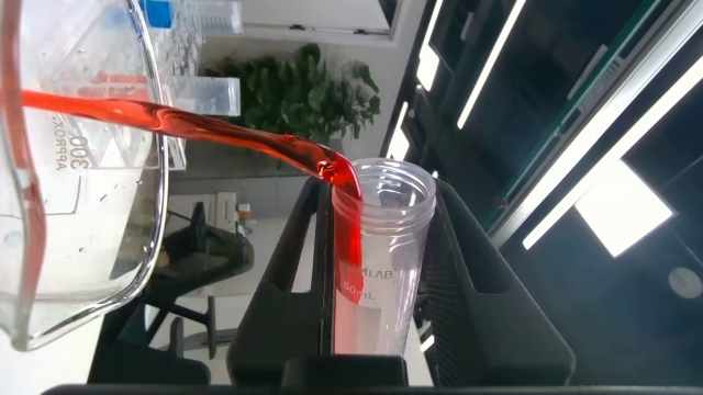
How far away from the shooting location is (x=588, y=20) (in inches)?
103.17

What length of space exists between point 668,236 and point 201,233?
10.603 feet

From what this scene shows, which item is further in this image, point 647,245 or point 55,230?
point 647,245

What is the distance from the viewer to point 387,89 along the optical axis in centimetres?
345.0

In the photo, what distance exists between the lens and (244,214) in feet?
11.003

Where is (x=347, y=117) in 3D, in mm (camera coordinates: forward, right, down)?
(3283, -12, -767)

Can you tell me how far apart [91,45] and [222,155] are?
10.447 feet

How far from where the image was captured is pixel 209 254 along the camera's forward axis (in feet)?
8.854

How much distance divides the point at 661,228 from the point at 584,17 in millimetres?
1615

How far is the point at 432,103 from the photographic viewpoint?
459.1cm

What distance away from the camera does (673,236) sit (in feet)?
7.756

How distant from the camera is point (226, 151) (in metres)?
3.343

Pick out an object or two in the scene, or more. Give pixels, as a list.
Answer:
- tube (379, 263)

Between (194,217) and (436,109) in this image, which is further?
(436,109)

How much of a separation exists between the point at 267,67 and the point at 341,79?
27.37 inches

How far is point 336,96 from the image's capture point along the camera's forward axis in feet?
10.773

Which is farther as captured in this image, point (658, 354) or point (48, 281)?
point (658, 354)

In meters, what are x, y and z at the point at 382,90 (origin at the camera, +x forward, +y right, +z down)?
(3.432, 0.326, -1.068)
